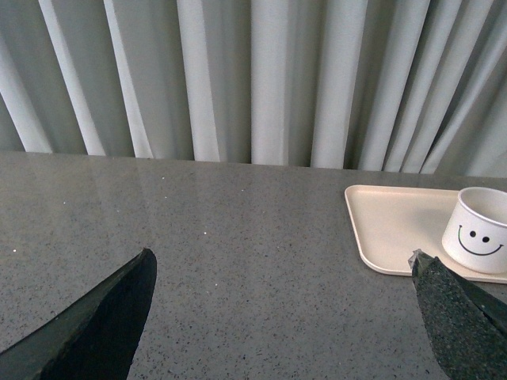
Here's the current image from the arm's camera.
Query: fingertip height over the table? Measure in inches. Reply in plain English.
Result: The tips are 9.1 inches up.
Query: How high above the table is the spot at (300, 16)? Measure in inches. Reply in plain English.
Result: Its height is 11.5 inches.
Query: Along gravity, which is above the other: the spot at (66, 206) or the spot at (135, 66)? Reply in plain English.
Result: The spot at (135, 66) is higher.
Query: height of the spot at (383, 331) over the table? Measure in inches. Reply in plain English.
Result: It's 0.0 inches up.
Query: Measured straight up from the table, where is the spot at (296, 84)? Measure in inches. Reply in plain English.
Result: It's 7.0 inches up.
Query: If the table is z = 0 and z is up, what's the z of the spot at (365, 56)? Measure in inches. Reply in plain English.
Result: Its height is 9.0 inches.
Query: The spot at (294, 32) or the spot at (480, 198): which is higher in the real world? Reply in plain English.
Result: It's the spot at (294, 32).
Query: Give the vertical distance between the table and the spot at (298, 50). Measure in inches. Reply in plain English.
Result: It's 9.3 inches up.
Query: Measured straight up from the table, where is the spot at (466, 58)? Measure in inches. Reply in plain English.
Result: Its height is 9.2 inches.
